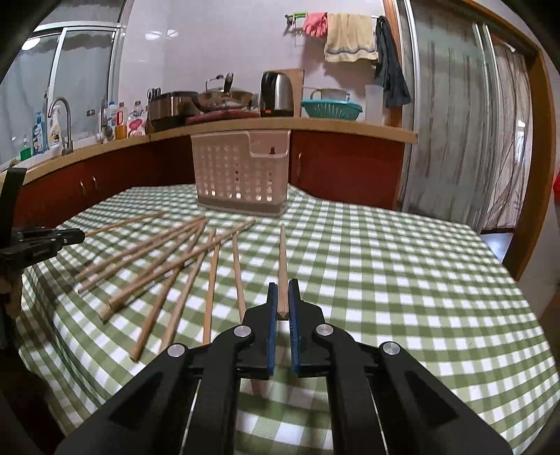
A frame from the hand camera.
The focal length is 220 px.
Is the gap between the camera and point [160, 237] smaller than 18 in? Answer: yes
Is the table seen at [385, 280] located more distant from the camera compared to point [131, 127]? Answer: no
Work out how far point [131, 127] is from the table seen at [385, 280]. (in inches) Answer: 56.8
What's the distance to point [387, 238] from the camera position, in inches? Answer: 12.2
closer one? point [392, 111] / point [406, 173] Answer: point [392, 111]
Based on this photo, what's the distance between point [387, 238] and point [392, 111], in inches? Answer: 38.8
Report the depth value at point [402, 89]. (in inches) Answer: 31.1
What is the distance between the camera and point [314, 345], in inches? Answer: 2.7
